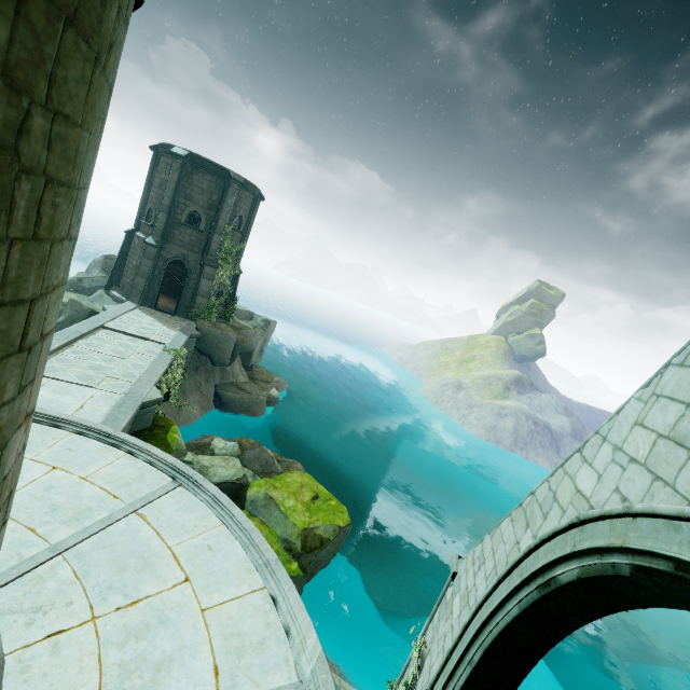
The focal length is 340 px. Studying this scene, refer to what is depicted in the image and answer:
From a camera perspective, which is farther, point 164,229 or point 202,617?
point 164,229

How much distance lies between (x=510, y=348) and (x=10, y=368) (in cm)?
7122

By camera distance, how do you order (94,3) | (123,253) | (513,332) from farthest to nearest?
(513,332), (123,253), (94,3)

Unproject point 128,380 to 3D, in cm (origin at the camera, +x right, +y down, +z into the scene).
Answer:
(-777, 126, 1241)

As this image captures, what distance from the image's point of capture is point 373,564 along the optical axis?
24344mm

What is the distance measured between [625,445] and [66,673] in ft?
23.5

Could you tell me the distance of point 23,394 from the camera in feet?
8.34

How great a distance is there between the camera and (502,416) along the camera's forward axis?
4281 cm

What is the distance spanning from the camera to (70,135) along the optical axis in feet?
6.77

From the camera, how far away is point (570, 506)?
365 centimetres

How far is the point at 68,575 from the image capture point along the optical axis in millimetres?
5594

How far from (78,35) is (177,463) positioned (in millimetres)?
8900

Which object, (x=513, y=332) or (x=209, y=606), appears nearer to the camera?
(x=209, y=606)

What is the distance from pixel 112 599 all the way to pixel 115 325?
1445 cm

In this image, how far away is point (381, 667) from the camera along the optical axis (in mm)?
11906

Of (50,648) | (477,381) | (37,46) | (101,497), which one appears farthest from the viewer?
(477,381)

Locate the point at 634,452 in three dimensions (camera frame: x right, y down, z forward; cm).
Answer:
(255, 94, 304)

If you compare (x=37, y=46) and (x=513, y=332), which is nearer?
(x=37, y=46)

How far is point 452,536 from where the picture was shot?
30.9 m

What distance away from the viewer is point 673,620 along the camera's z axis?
25469 millimetres

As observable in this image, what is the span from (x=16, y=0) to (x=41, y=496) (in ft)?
27.1

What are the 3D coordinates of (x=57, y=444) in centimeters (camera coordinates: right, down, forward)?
(-680, 236, 816)

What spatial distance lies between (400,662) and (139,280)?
23.2 m
